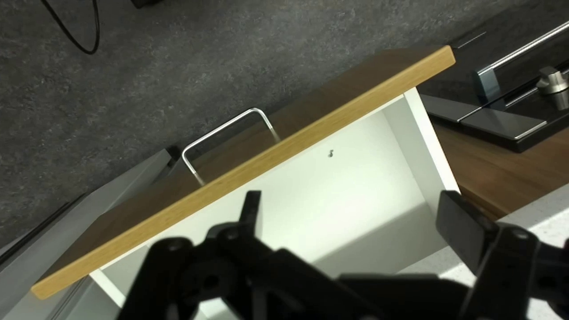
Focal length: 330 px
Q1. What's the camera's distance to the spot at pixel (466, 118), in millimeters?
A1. 539 mm

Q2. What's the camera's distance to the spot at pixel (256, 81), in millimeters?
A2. 1115 mm

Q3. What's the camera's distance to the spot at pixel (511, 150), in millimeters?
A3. 444 mm

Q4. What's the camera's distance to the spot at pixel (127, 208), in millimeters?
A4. 392 mm

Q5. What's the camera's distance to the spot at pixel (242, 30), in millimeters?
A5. 1061 mm

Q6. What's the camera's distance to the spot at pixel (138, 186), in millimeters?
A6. 778 mm

